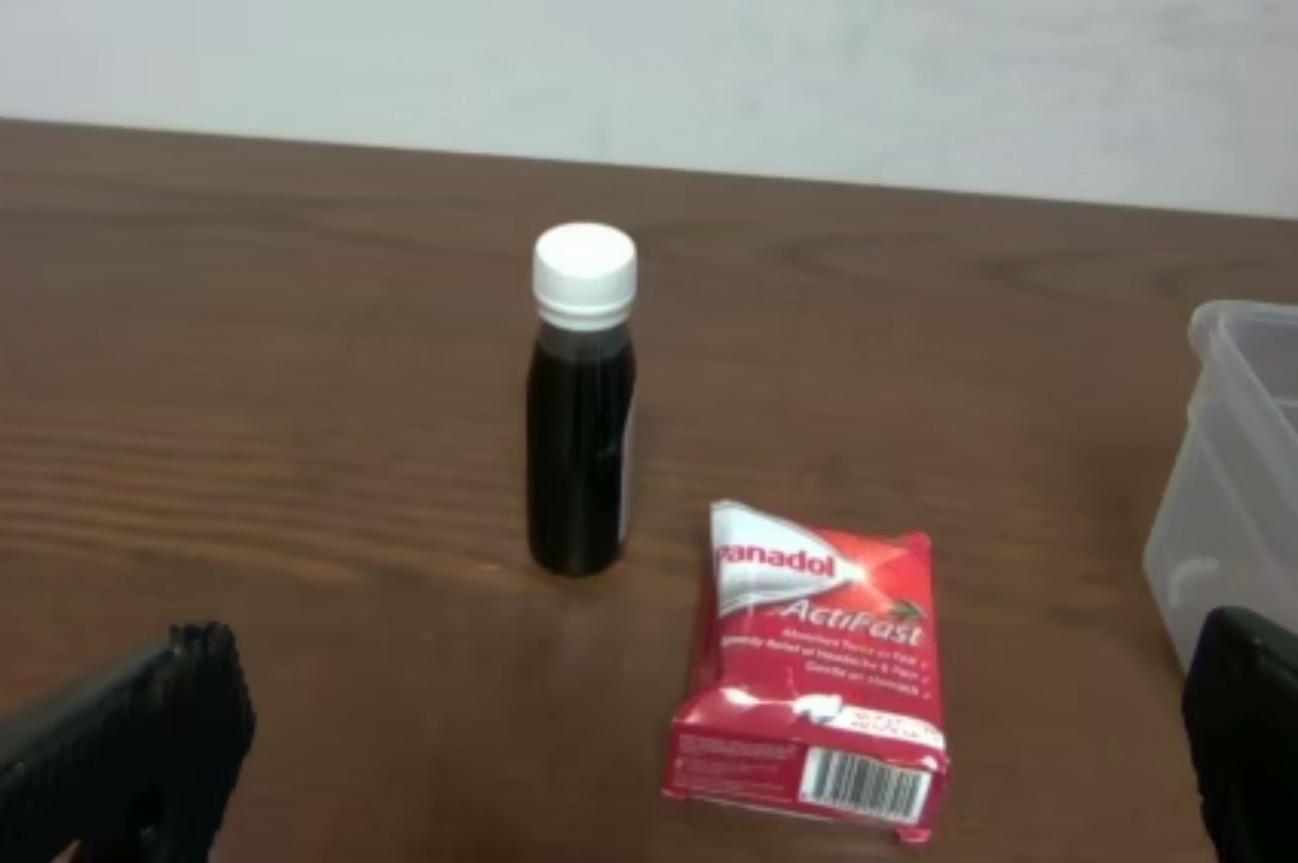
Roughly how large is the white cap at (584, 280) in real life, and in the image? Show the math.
Physical size ~ 3.0 cm
Edges: (584, 224), (584, 328)
Size in the image = 328 - 224 = 104 px
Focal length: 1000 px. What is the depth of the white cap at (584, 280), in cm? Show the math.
Depth = focal length * physical size / size in the image = 1000 * 3.0 / 104 = 28.8 cm
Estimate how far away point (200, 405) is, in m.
0.386
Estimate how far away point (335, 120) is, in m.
0.590
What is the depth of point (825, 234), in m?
0.551
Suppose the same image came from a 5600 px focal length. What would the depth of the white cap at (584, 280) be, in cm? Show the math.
Depth = focal length * physical size / size in the image = 5600 * 3.0 / 104 = 161.5 cm
